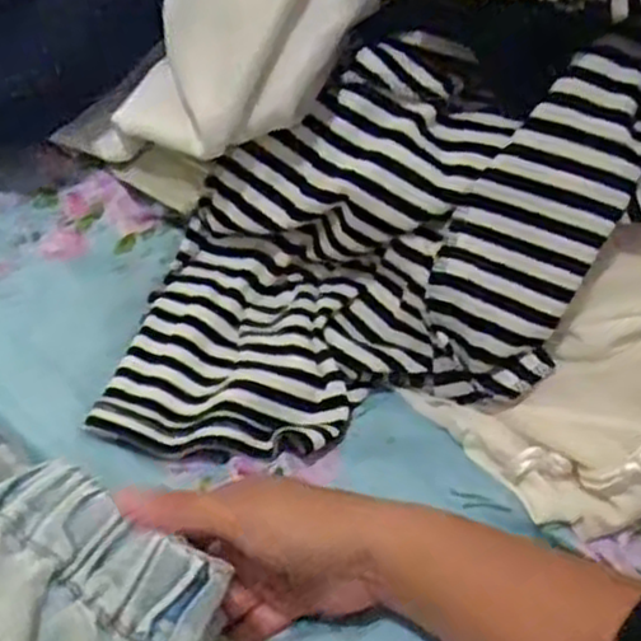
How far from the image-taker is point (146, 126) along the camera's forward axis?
523 millimetres

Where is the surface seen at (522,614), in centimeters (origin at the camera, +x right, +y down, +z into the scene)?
(7.7, 11.3, 35.4)

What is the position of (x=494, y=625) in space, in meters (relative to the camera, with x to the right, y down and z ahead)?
(0.067, 0.117, 0.355)

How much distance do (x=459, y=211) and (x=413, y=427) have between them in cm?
11.0

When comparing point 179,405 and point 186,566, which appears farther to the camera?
point 179,405

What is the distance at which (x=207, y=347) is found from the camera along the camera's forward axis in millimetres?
504

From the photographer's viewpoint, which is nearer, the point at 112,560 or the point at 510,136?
the point at 112,560

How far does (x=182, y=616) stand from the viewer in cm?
35.5

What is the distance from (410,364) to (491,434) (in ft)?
0.187

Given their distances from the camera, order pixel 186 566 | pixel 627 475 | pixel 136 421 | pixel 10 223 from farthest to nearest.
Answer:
pixel 10 223
pixel 136 421
pixel 627 475
pixel 186 566

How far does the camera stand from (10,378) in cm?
49.5

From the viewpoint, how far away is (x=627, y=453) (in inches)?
17.34

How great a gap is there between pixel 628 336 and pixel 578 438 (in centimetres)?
5.8

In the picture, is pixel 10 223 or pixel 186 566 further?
pixel 10 223

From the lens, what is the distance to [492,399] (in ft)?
1.517

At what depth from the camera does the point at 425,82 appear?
1.582 ft

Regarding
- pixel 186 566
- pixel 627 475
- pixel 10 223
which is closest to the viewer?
pixel 186 566

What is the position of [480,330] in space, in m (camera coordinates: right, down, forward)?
(0.077, 0.005, 0.457)

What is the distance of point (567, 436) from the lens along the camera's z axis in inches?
17.61

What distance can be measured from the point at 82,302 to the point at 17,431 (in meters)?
0.090

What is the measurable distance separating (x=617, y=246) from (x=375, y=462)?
15.5 centimetres

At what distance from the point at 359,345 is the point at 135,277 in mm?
139

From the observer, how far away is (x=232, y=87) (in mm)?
484
